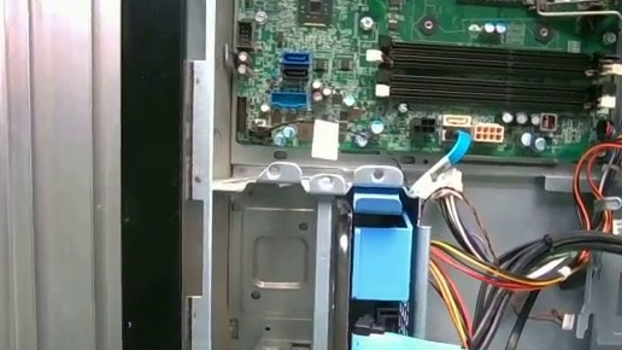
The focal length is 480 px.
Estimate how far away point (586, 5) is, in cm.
29.9
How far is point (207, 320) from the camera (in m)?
0.160
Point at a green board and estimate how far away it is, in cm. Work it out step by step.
Position in the image: (274, 0)
Edges: (252, 34), (614, 34)
Span in the image = 614 − 252 = 362 px
Actual span ≈ 23.1 cm
Depth = focal length × actual span / span in the image = 480 × 23.1 / 362 = 30.6 cm
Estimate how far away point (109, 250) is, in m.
0.321
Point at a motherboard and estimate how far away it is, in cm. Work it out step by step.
Position in the image: (392, 29)
Edges: (236, 38), (616, 38)
Span in the image = 616 − 236 = 380 px
Actual span ≈ 24.2 cm
Depth = focal length × actual span / span in the image = 480 × 24.2 / 380 = 30.6 cm
